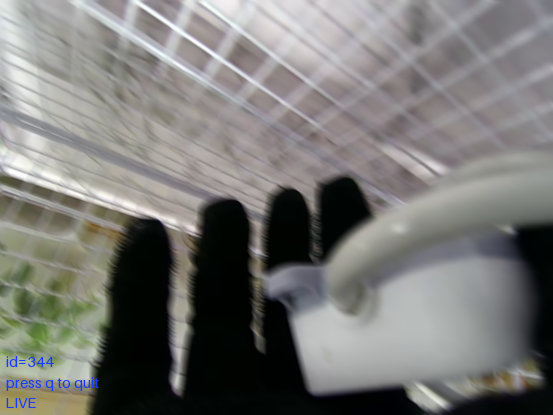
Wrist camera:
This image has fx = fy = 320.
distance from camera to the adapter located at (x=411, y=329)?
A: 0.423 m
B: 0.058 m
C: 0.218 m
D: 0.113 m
B: 0.058 m
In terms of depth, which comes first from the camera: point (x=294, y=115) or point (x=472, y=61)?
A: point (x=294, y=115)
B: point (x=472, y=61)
B: point (x=472, y=61)
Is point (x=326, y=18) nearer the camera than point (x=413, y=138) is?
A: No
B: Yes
B: Yes
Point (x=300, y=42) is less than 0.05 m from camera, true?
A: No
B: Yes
A: No
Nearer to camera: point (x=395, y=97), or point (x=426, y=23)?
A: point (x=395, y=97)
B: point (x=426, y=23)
B: point (x=426, y=23)
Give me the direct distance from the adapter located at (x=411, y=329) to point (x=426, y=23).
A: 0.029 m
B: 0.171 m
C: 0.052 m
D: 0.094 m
D: 0.094 m
